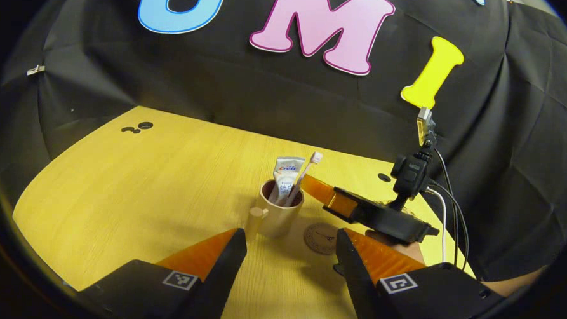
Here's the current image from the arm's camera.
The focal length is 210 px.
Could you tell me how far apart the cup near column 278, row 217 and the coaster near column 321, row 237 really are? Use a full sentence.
Between the cup near column 278, row 217 and the coaster near column 321, row 237, the distance is 12.1 centimetres.
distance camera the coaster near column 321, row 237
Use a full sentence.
The coaster near column 321, row 237 sits 38.8 centimetres from the camera.
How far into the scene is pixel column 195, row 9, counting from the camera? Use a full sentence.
Pixel column 195, row 9 lies at roughly 37.3 centimetres from the camera.
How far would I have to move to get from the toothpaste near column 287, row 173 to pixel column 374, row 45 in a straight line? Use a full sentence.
The vector from the toothpaste near column 287, row 173 to pixel column 374, row 45 has a length of 48.7 centimetres.
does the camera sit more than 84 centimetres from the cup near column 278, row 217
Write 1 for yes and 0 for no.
0
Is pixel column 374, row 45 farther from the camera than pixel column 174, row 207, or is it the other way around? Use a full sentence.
Given pixel column 374, row 45 and pixel column 174, row 207, the farther one from the lens is pixel column 374, row 45.
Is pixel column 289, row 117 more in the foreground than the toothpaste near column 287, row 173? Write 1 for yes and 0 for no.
0
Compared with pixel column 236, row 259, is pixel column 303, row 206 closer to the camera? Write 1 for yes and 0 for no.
0
